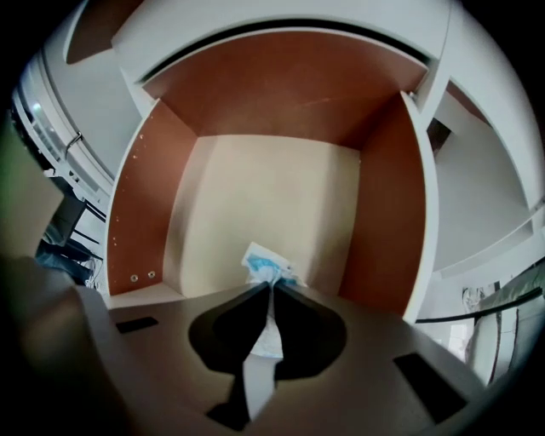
[request] Which is farther away in this picture, the point at [352, 260] or the point at [215, 279]?
[reply] The point at [215, 279]
[request] I want to know how far the point at [167, 196] is from the camera.
[reply] Approx. 16.8 cm
[request] Less than 10 cm between the lens and the point at [292, 155]? (yes/no)
[reply] No
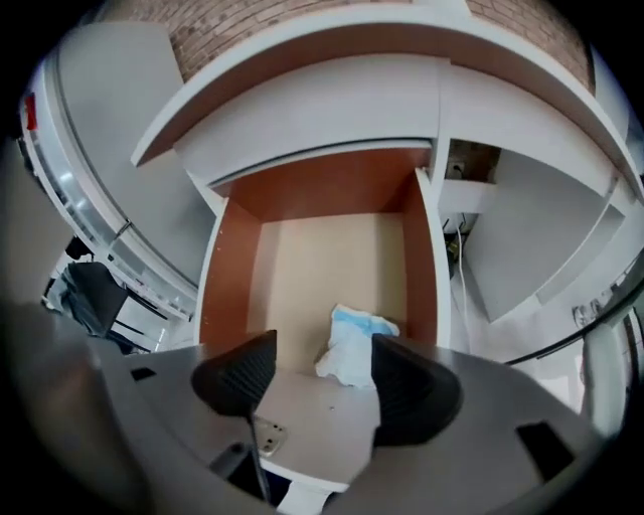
[request] Which is farther away in this picture, the point at [266, 368] or the drawer at [302, 263]?
[reply] The drawer at [302, 263]
[request] I want to know how far the point at [413, 285] is from the camera.
[reply] Approx. 18.9 cm
[request] Less than 10 cm between the lens and the point at [316, 355]? (yes/no)
[reply] No
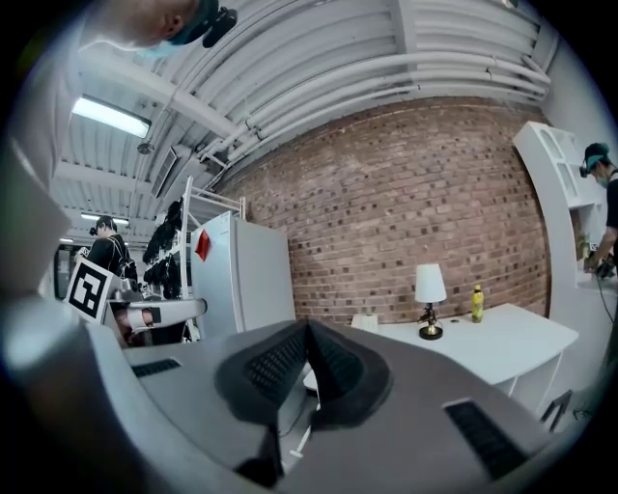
[request] Which is farther away in this picture, the lamp at [430, 288] or the point at [314, 289]?
[reply] The point at [314, 289]
[request] I want to know how far the grey refrigerator at [246, 279] is from the camera.
[reply] Approx. 76.4 cm
[request] Less than 50 cm between the lens and the brick wall at [406, 193]? (yes/no)
[reply] No
